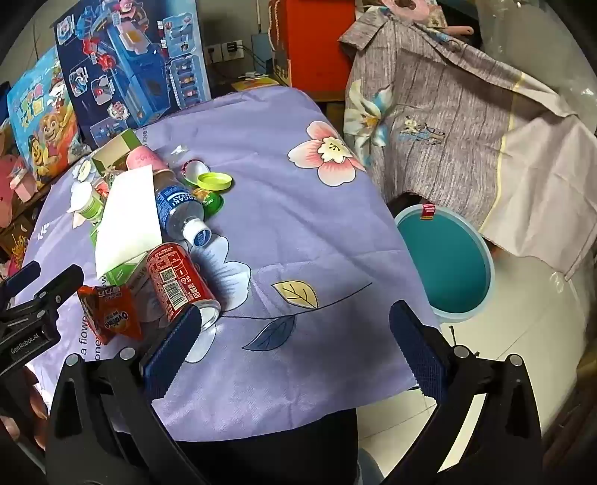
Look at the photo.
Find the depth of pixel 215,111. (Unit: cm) 48.5 centimetres
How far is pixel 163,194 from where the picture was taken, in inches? 10.3 inches
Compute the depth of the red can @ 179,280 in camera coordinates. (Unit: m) 0.205 metres
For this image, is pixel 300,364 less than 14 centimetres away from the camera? nope
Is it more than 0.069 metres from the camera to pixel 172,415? yep
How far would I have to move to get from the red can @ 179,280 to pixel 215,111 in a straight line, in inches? 18.3 inches
